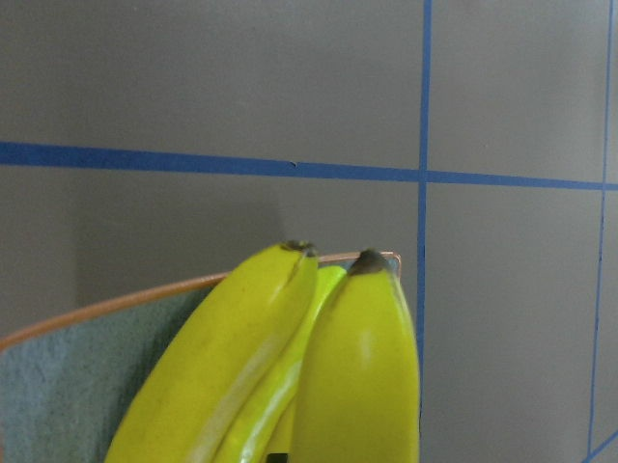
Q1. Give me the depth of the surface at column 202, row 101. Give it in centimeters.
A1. 25.5 centimeters

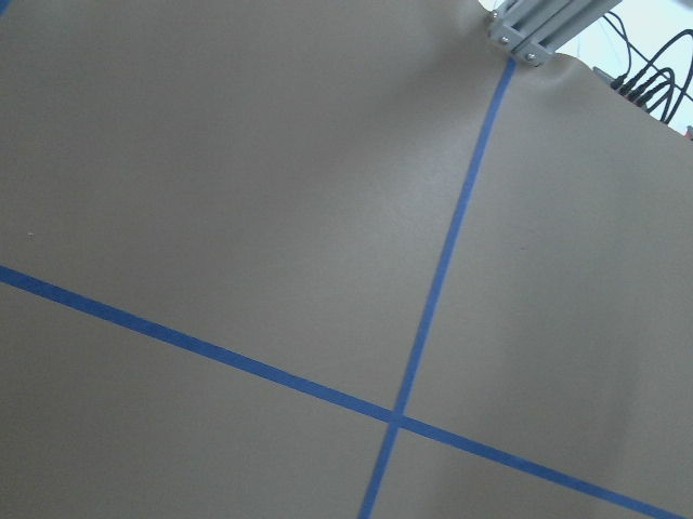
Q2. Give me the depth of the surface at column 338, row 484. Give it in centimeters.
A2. 39.0 centimeters

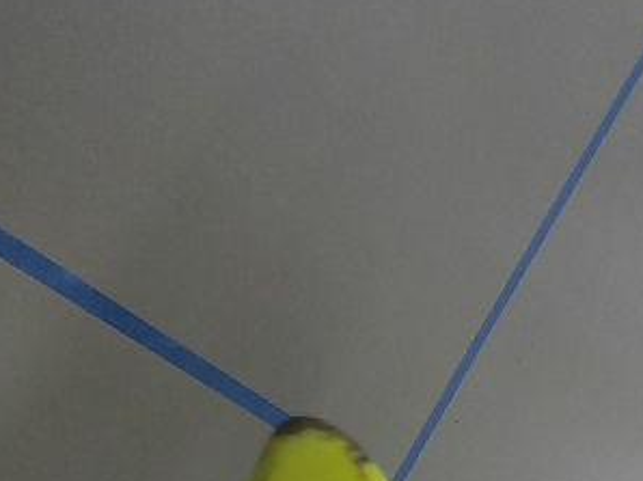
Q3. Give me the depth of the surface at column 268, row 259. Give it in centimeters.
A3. 48.9 centimeters

